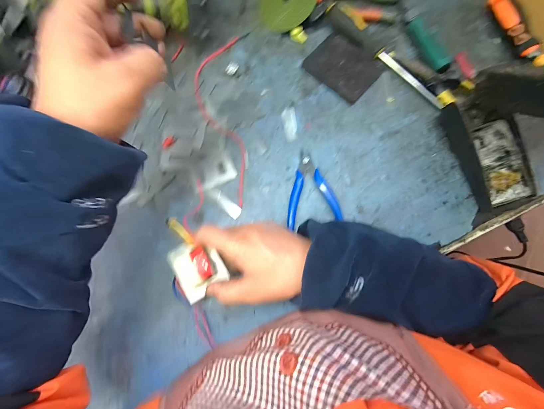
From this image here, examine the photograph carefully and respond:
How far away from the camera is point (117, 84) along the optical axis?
17.7cm

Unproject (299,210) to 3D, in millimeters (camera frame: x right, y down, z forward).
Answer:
(41, 9, 361)

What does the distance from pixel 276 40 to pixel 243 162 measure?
0.724ft

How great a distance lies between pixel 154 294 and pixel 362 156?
36.3 cm

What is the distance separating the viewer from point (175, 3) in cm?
33.8

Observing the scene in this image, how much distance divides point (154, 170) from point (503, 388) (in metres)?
0.433

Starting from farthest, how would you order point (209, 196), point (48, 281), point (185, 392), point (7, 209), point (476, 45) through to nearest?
point (476, 45) → point (209, 196) → point (185, 392) → point (48, 281) → point (7, 209)

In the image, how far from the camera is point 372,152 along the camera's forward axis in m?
0.374

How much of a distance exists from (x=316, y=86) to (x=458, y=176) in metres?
0.253

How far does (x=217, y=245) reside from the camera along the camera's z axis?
26.9 centimetres

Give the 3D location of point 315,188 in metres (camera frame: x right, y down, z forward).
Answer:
(0.063, -0.024, 0.362)

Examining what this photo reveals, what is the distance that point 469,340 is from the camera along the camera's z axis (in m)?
0.260

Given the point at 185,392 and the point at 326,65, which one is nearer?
the point at 185,392

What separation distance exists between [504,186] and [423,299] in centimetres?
21.8

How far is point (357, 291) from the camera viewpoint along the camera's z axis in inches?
10.22

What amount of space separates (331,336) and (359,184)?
8.57 inches

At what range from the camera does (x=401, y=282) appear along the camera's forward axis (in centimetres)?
26.4

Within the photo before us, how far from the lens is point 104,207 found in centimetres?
20.1

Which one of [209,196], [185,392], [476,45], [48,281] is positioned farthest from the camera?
[476,45]

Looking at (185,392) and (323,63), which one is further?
(323,63)

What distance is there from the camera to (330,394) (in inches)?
6.13

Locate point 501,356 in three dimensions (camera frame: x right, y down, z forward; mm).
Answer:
(206, 136, 220)

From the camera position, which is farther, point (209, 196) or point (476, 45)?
point (476, 45)
